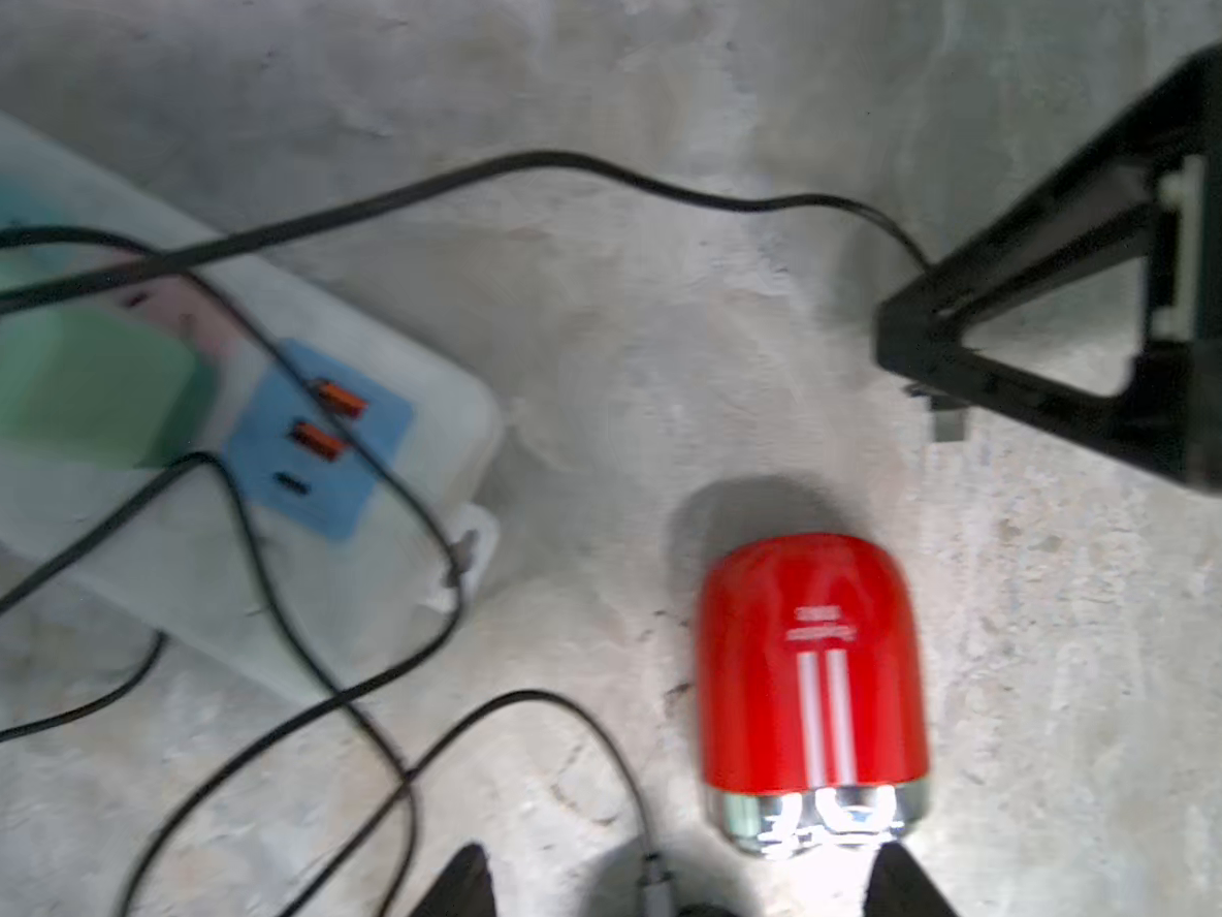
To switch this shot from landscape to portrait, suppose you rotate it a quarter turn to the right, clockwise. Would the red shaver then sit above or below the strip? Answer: below
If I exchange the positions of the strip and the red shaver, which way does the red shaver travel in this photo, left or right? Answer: left
